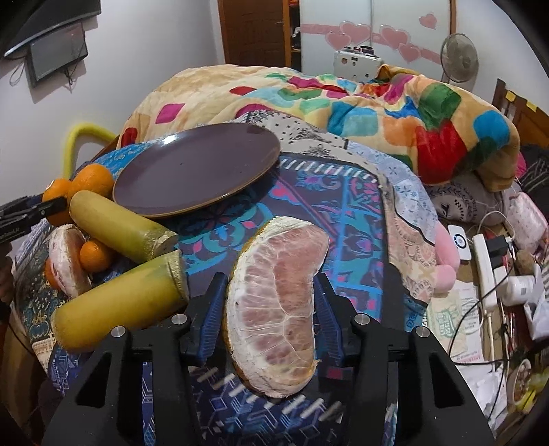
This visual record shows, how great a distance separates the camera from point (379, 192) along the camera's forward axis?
18.6 centimetres

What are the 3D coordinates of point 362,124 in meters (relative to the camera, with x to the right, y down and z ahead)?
(0.209, -0.231, 0.400)

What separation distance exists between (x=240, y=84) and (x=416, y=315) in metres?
0.759

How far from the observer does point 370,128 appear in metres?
0.389

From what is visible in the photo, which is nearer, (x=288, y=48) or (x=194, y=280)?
(x=194, y=280)

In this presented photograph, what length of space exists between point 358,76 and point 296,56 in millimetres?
688

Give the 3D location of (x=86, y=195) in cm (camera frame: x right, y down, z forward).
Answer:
(-15.6, -2.8, 13.1)

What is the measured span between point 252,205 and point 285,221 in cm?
5.1

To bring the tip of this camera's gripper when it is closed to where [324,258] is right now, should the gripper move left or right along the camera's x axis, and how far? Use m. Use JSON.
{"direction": "right", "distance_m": 0.036}

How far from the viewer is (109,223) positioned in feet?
0.407

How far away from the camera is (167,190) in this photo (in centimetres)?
20.0

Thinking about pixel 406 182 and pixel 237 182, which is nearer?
pixel 237 182

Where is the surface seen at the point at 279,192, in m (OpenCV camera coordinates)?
(0.010, -0.032, 0.192)

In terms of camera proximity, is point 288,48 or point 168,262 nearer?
point 168,262

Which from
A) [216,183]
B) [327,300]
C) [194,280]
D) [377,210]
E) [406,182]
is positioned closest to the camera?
[327,300]

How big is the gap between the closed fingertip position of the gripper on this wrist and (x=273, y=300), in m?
0.025

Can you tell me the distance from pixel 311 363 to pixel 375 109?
22.21 inches

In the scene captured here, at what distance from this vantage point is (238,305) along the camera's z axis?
0.098 metres

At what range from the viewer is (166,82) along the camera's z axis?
603mm

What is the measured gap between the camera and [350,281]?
0.128 m

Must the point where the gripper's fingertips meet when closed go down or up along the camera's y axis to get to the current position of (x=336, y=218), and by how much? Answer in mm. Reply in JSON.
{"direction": "up", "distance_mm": 44}

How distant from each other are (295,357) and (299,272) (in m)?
0.048

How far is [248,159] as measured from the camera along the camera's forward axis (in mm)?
220

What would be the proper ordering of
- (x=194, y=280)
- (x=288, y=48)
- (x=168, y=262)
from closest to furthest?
(x=168, y=262) → (x=194, y=280) → (x=288, y=48)

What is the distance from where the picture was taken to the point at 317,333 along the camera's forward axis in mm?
108

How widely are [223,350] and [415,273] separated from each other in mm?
319

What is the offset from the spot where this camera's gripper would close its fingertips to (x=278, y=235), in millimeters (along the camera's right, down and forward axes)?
(5, -32, 0)
